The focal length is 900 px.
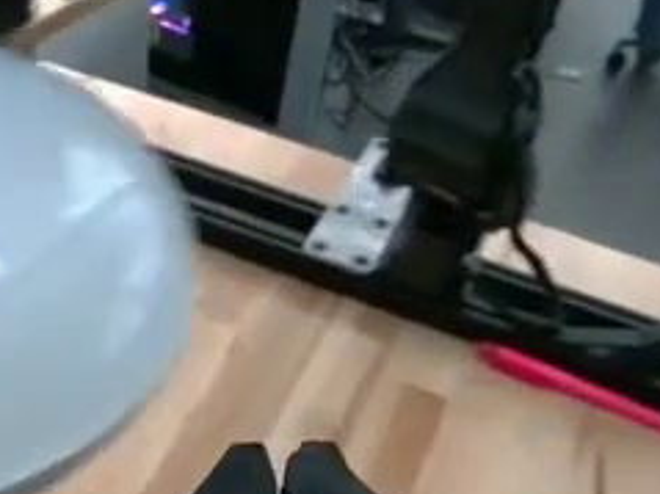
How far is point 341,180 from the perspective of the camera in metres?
0.752

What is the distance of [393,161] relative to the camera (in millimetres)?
571

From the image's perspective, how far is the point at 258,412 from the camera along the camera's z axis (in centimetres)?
52.4

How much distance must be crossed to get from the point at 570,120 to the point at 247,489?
294.1 cm

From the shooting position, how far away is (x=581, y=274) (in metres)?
0.698

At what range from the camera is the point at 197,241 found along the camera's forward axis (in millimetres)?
652

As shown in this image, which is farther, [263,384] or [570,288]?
[570,288]

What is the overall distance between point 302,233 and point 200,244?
0.246 feet

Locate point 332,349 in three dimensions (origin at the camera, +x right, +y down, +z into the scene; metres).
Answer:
(0.000, 0.067, 0.585)

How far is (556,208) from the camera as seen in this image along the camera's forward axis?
8.032 feet

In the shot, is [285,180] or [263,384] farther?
[285,180]

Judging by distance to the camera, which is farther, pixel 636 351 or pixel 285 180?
pixel 285 180

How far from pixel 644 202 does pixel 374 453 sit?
87.13 inches

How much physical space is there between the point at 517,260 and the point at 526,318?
81 millimetres

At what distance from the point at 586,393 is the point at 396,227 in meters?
0.164

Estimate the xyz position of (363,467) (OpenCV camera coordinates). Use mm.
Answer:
(18, 125, 506)

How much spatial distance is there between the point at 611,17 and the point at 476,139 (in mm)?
3144

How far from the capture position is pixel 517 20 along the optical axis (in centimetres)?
51.8

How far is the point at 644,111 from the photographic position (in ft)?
10.080

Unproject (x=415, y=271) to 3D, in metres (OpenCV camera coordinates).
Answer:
(0.055, 0.018, 0.614)

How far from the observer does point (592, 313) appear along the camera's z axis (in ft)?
2.082
